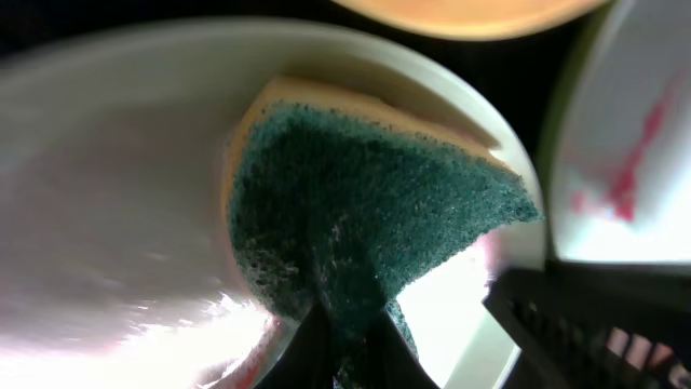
Question: Guess how far the spot at pixel x=180, y=339 is from the lens.
Answer: From where the picture was taken, the spot at pixel x=180, y=339 is about 10.4 cm away.

Question: how far is it the spot at pixel x=585, y=40 to the spot at pixel x=44, y=278
Answer: The real-world distance between the spot at pixel x=585, y=40 and the spot at pixel x=44, y=278 is approximately 17.5 cm.

Question: Measure the spot at pixel x=180, y=339 to the spot at pixel x=333, y=318, straight line.
Answer: The spot at pixel x=180, y=339 and the spot at pixel x=333, y=318 are 5.1 cm apart.

Question: Out of the spot at pixel x=333, y=318 and the spot at pixel x=585, y=40, which is closer in?
Answer: When the spot at pixel x=333, y=318 and the spot at pixel x=585, y=40 are compared by distance to the camera, the closer is the spot at pixel x=333, y=318.

Question: what is distance of the spot at pixel x=188, y=238 to the camera
Answer: In this image, the depth of the spot at pixel x=188, y=238 is roughly 9.3 cm.

Question: I want to know how far the spot at pixel x=188, y=238 is from the spot at pixel x=368, y=185.
Answer: The estimated distance from the spot at pixel x=368, y=185 to the spot at pixel x=188, y=238 is 5.0 cm.

